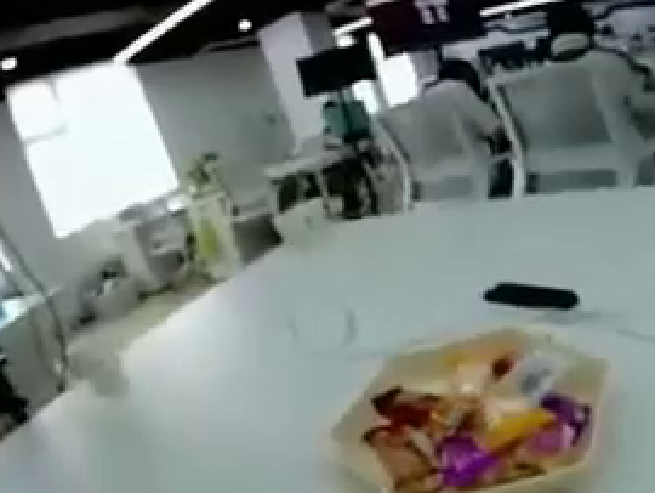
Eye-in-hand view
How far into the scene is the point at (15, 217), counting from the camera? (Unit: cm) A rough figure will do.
423
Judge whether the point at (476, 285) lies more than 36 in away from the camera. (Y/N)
N
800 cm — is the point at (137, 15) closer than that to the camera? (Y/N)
Y
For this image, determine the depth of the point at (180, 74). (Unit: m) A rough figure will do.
5.74
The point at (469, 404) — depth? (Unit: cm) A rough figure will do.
35
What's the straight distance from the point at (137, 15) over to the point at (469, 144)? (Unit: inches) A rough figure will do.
148
